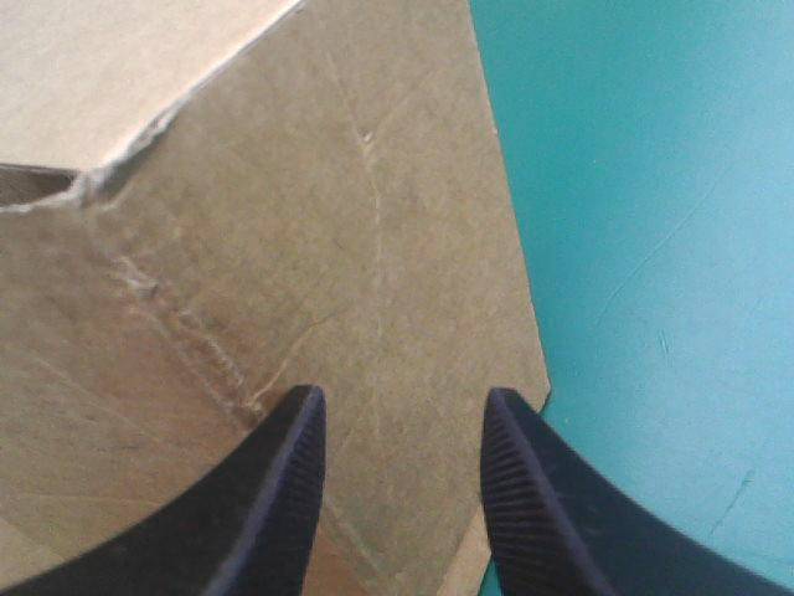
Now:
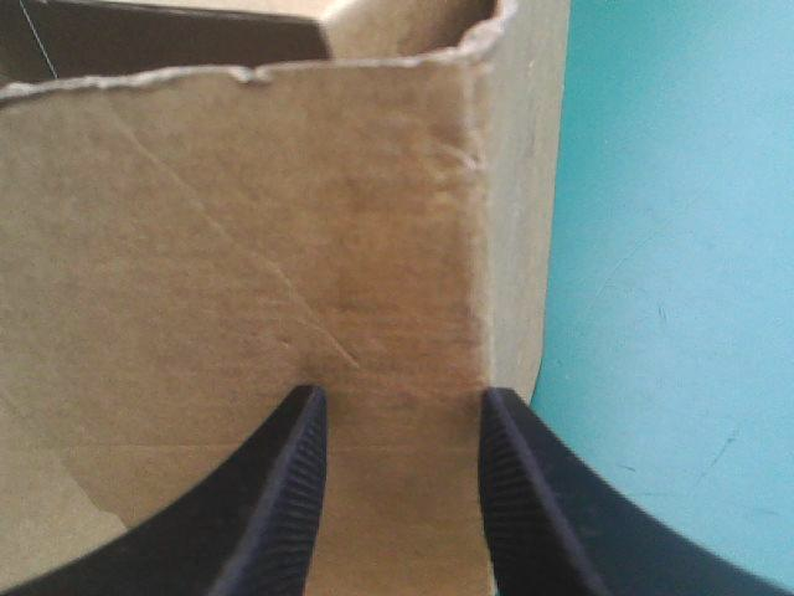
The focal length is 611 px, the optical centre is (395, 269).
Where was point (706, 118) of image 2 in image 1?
[704, 124]
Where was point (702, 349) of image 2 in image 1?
[710, 381]
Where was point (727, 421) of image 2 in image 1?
[740, 461]
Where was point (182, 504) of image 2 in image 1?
on the gripper
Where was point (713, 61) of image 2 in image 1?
[709, 61]
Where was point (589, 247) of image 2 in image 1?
[585, 276]
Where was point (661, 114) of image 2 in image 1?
[655, 125]
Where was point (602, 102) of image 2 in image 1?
[592, 119]
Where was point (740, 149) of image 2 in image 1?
[742, 154]
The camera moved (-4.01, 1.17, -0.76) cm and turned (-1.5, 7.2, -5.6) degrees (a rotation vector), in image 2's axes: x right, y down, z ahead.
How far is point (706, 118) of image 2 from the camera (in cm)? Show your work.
Same point in image 1: (704, 124)
Lens distortion: small
Corrected for the turn = (704, 124) rotated by (1.5, -7.2, 5.6) degrees = (627, 141)
Parallax in x = 627 - 706 = -79 px
Pixels from centre = 627 - 395 = 232 px
Depth = (focal length * move right - pixels from centre * move ahead) / parallax = (611 * (-4.01) - 232 * (-0.76)) / (-79) = (-2450.11 - (-176.32)) / (-79) = -2273.79 / (-79) = 28.8 cm
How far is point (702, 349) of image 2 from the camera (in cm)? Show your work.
Same point in image 1: (710, 381)
Lens distortion: small
Corrected for the turn = (710, 381) rotated by (1.5, -7.2, 5.6) degrees = (606, 384)
Parallax in x = 606 - 702 = -96 px
Pixels from centre = 606 - 395 = 211 px
Depth = (focal length * move right - pixels from centre * move ahead) / parallax = (611 * (-4.01) - 211 * (-0.76)) / (-96) = (-2450.11 - (-160.36)) / (-96) = -2289.75 / (-96) = 23.9 cm
